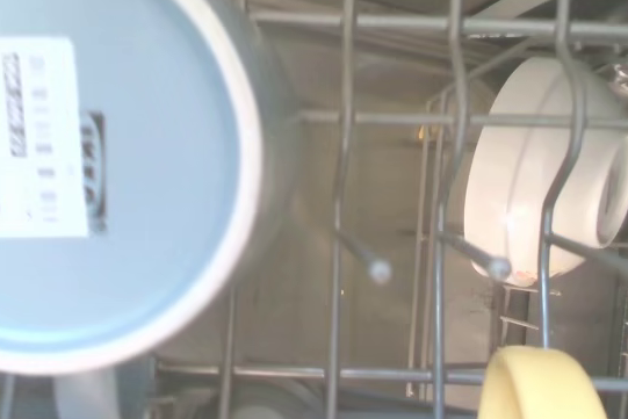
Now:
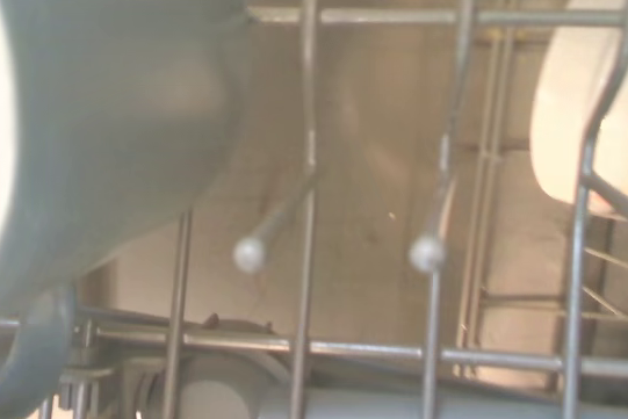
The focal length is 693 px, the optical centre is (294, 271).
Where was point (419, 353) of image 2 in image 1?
[429, 376]
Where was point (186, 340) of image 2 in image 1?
[236, 371]
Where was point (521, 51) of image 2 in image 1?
[447, 151]
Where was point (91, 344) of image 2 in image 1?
[155, 376]
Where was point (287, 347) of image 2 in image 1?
[321, 375]
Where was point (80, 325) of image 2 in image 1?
[146, 360]
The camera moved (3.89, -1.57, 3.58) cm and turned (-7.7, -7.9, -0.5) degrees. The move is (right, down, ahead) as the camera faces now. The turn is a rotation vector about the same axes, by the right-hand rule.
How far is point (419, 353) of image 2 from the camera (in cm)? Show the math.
Same point in image 1: (429, 376)
Lens distortion: small
With the camera's turn undone = (429, 376) rotated by (7.7, 7.9, 0.5) degrees = (529, 286)
Shift in x = 529 - 419 = 110 px
Pixels from centre = 529 - 294 = 235 px
Depth = (focal length × move right - pixels from centre × move ahead) / shift = (693 × 3.89 - 235 × 3.58) / 110 = (2695.77 - 841.3) / 110 = 1854.47 / 110 = 16.9 cm
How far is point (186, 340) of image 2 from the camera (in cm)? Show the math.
Same point in image 1: (236, 371)
Lens distortion: small
With the camera's turn undone = (236, 371) rotated by (7.7, 7.9, 0.5) degrees = (332, 277)
Shift in x = 332 - 186 = 146 px
Pixels from centre = 332 - 294 = 38 px
Depth = (focal length × move right - pixels from centre × move ahead) / shift = (693 × 3.89 - 38 × 3.58) / 146 = (2695.77 - 136.04) / 146 = 2559.73 / 146 = 17.5 cm
